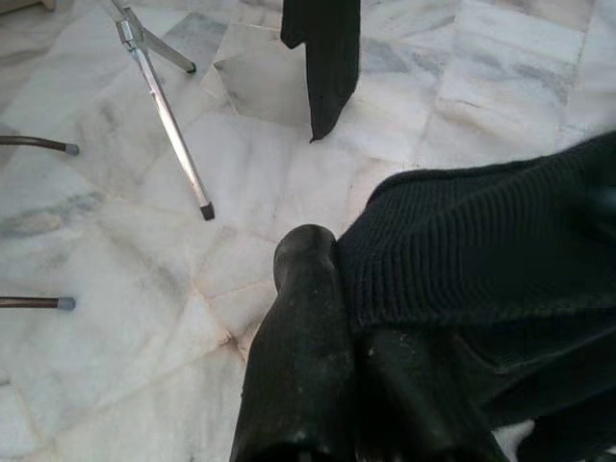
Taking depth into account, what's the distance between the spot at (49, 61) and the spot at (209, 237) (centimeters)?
76.8 cm
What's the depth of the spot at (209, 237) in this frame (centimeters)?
80.1 cm
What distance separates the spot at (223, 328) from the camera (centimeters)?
72.7 cm
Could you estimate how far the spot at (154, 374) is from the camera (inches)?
27.8 in
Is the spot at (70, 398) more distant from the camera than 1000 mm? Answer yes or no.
no
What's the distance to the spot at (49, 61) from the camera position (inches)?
42.5 in
